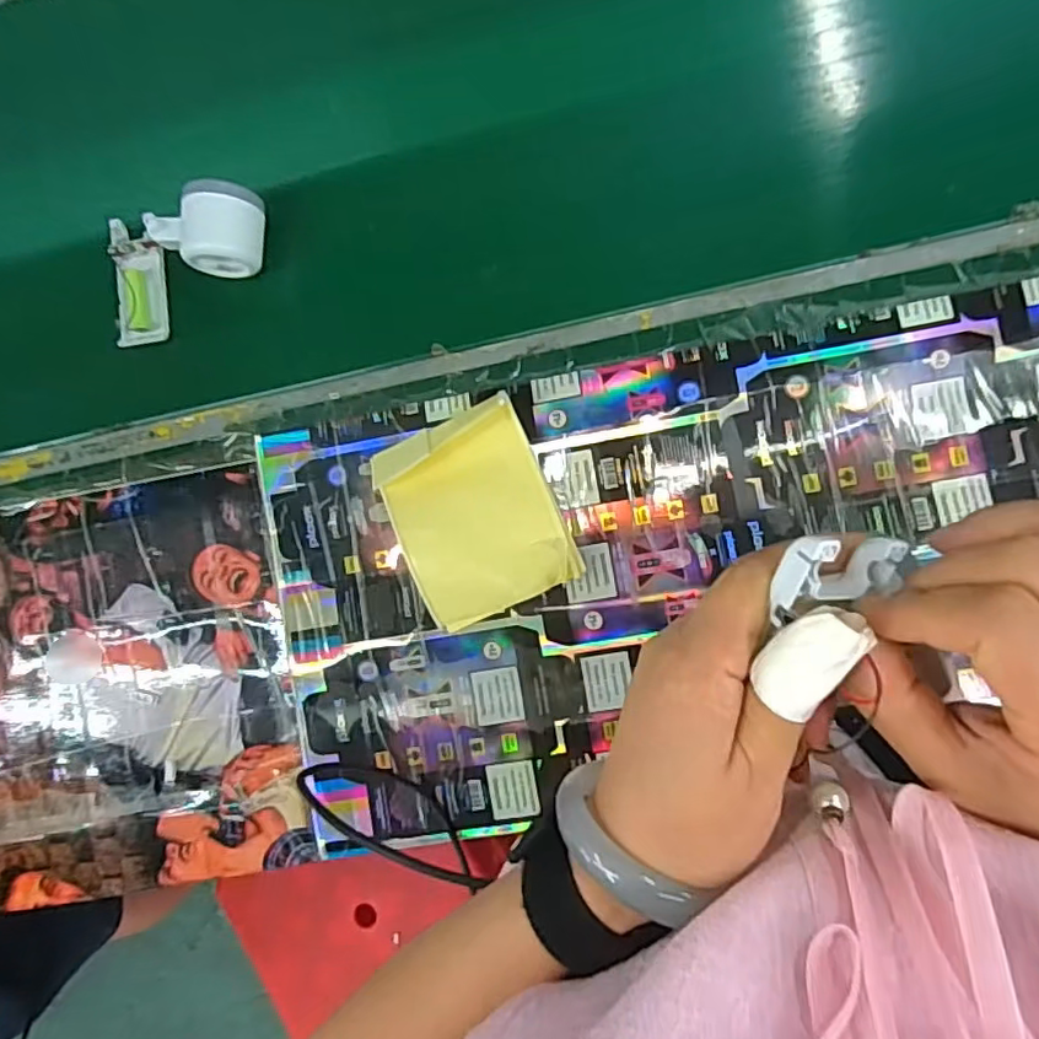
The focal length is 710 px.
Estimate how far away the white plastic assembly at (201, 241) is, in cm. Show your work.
Endpoints: (254, 192), (119, 347)
Real size ≈ 15.8 cm
Size in the image = √((254 - 119)² + (347 - 192)²) = 206 px
Distance = focal length × real size / size in the image = 710 × 15.8 / 206 = 54.5 cm
